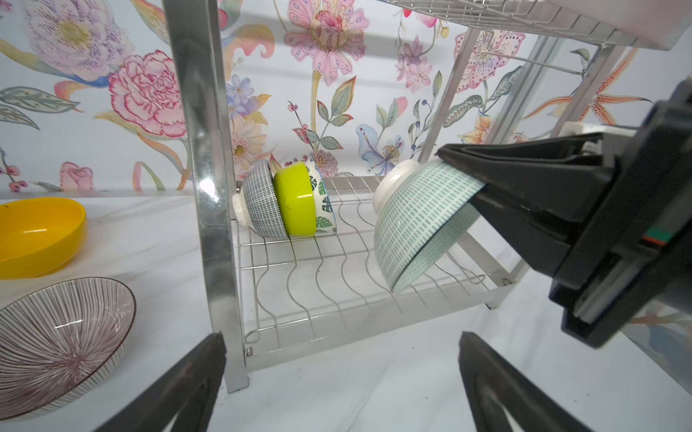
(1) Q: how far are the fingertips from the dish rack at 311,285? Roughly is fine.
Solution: About 28 centimeters from the dish rack at 311,285.
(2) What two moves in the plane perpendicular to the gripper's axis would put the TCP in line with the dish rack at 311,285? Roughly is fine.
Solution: The gripper should go 4 centimeters left and 17 centimeters down.
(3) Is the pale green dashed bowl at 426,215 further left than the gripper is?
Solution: no
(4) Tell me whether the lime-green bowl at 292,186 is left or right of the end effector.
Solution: My answer: left.
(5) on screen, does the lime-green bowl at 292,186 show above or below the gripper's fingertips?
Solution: In the frame, the lime-green bowl at 292,186 is above the gripper's fingertips.
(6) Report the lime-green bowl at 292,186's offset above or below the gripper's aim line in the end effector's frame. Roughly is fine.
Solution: It's 3 centimeters down.
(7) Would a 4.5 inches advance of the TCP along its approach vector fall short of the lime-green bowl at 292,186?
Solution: yes
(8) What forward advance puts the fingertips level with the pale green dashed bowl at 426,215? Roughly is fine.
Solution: 6 centimeters more.
